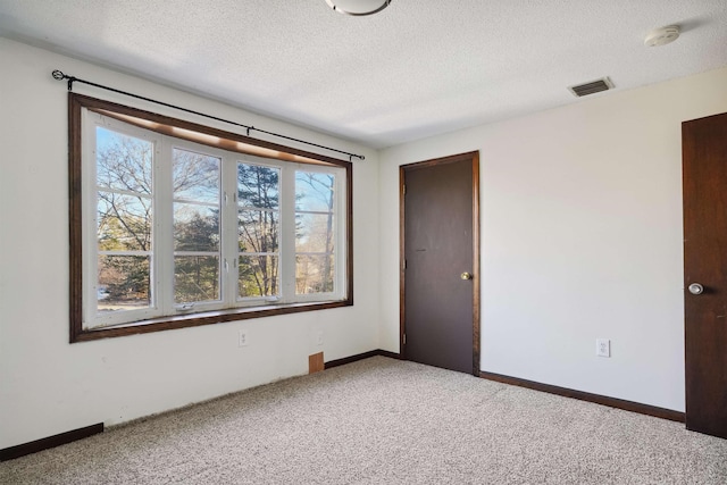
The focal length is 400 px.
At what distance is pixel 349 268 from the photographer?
406 centimetres

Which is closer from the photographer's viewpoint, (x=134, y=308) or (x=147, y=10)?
(x=147, y=10)

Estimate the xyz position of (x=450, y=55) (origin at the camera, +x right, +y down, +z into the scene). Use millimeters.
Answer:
(495, -1067, 2301)

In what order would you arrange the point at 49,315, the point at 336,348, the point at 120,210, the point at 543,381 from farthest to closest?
1. the point at 336,348
2. the point at 543,381
3. the point at 120,210
4. the point at 49,315

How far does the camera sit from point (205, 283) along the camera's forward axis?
10.4 ft

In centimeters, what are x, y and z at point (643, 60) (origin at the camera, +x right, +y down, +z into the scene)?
(164, -106, 237)

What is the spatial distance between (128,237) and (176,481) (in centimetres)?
156

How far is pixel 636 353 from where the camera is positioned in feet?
9.02

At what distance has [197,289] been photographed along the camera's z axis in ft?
10.3

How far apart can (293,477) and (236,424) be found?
75cm

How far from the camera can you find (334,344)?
389cm

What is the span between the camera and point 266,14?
1913mm

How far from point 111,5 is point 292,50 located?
856 mm

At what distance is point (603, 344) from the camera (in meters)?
2.88

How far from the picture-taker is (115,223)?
8.64ft

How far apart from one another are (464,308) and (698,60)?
2.37m

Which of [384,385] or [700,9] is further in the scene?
[384,385]

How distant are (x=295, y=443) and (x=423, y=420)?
32.4 inches

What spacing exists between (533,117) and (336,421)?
108 inches

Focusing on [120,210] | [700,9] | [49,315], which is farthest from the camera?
[120,210]

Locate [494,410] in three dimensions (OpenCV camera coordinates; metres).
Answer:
(0.90, 1.15, 2.77)

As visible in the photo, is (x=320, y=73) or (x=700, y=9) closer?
(x=700, y=9)

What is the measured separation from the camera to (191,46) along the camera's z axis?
7.22 feet
